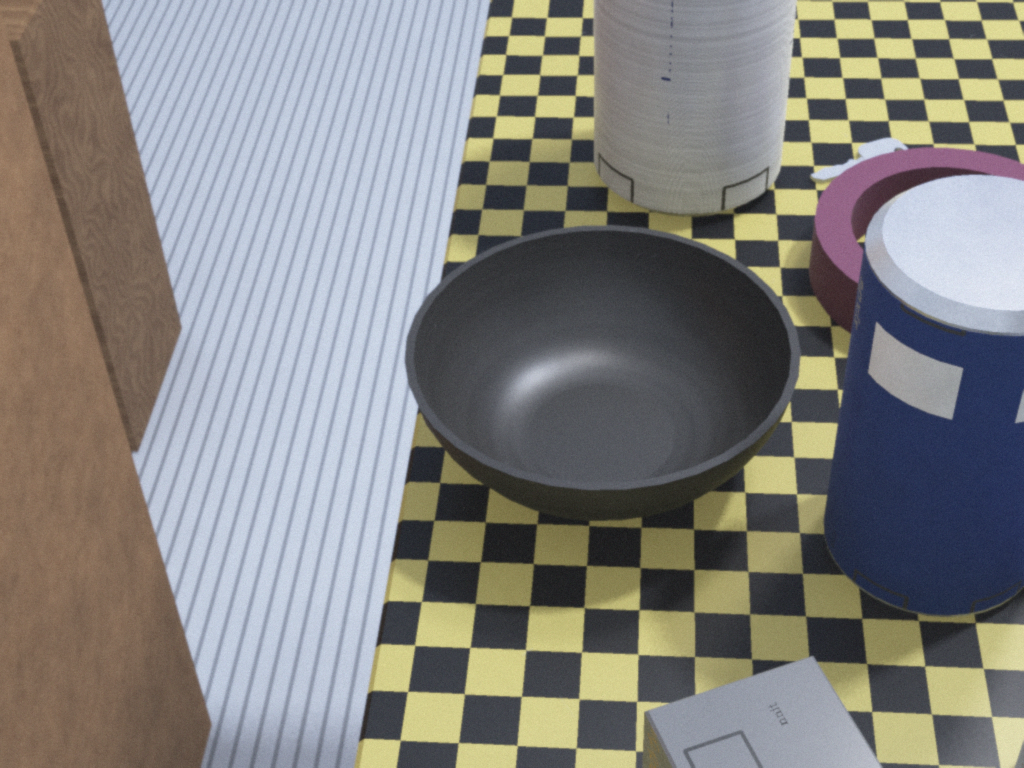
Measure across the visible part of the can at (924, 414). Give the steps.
Physical size: about 13.0 cm
Edges: (924, 184), (924, 614)
Size in pixels = 614 - 184 = 430 px
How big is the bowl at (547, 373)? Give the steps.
Physical size: about 12.4 cm
Edges: (406, 373), (798, 373)
Size in pixels = 798 - 406 = 392 px
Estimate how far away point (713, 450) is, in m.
0.514
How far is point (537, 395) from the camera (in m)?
0.543
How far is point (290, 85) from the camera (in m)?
2.413
